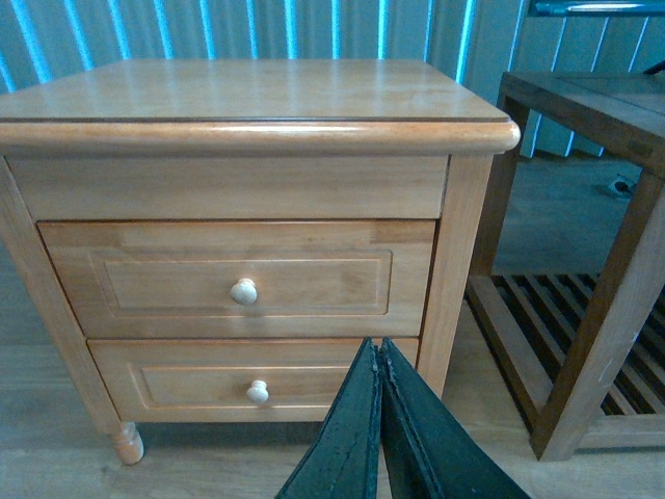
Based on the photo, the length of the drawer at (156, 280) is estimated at 364 millimeters.
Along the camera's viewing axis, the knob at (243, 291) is 395 millimeters out.
